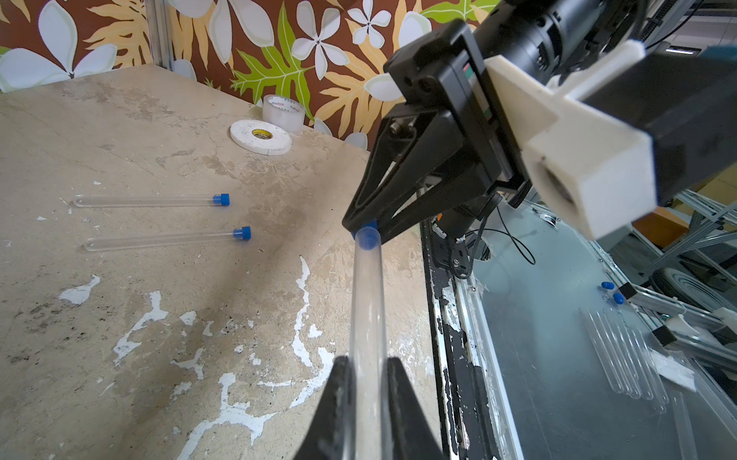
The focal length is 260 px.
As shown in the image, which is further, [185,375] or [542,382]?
[542,382]

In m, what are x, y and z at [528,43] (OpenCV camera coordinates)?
(0.091, -0.097, 0.146)

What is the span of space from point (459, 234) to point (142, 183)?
51.8cm

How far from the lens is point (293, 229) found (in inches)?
15.71

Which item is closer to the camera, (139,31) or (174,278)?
(174,278)

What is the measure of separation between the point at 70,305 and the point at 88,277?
29mm

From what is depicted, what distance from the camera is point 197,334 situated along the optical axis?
25.5 centimetres

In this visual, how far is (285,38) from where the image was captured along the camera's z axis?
630 millimetres

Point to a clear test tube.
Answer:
[367,306]

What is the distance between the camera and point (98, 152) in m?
0.37

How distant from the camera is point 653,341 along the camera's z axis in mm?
511

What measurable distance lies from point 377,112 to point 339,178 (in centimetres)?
25.9

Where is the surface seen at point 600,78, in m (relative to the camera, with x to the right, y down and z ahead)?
(0.079, -0.047, 0.087)

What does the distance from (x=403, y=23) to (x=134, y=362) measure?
71.0 centimetres

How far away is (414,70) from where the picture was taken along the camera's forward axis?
141 millimetres

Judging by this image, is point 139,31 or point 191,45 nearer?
point 139,31

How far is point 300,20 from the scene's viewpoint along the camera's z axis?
60.6 centimetres

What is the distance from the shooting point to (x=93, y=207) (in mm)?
310
